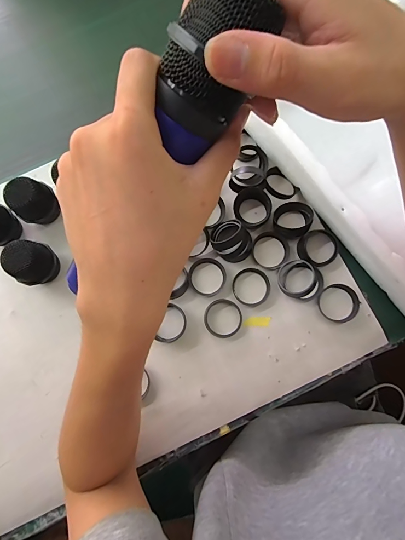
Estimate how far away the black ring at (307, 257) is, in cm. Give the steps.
Edges: (296, 248), (338, 248)
Real size ≈ 4.9 cm
Apparent size = 338 − 296 = 42 px
Focal length ≈ 320 px
Depth = focal length × real size ÷ apparent size = 320 × 4.9 ÷ 42 = 37.3 cm
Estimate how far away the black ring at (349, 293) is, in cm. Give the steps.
Edges: (316, 303), (360, 303)
Real size ≈ 5.0 cm
Apparent size = 360 − 316 = 44 px
Depth = focal length × real size ÷ apparent size = 320 × 5.0 ÷ 44 = 36.4 cm
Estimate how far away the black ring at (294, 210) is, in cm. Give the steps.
Edges: (272, 220), (313, 220)
Real size ≈ 4.9 cm
Apparent size = 313 − 272 = 41 px
Depth = focal length × real size ÷ apparent size = 320 × 4.9 ÷ 41 = 38.2 cm
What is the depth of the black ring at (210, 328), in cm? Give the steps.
Edges: (223, 298), (223, 338)
Real size ≈ 4.6 cm
Apparent size = 338 − 298 = 40 px
Depth = focal length × real size ÷ apparent size = 320 × 4.6 ÷ 40 = 36.8 cm
